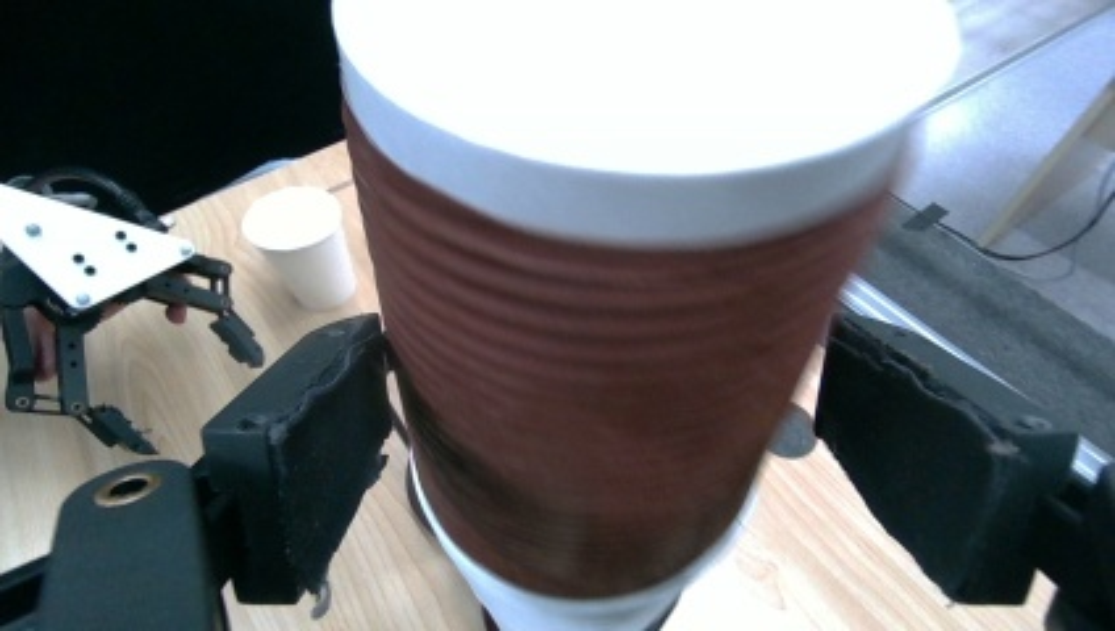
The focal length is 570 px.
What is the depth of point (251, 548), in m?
0.067
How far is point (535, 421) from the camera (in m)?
0.069
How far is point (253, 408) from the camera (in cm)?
6.7
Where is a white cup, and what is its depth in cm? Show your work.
Pixel: (293, 230)
Edge pixels: (269, 192), (353, 294)
Span in pixels = sqrt((353 - 269)^2 + (294 - 192)^2) = 132 px
Physical span: about 10.9 cm
Distance = focal length * physical span / span in pixels = 570 * 10.9 / 132 = 47.1 cm
